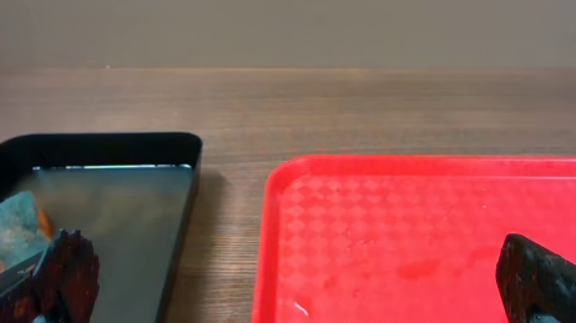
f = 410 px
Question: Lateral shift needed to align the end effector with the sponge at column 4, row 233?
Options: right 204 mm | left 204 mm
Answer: left 204 mm

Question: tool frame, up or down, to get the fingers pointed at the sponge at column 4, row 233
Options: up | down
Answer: down

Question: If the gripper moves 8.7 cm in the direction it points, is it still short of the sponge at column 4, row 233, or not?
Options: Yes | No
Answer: Yes

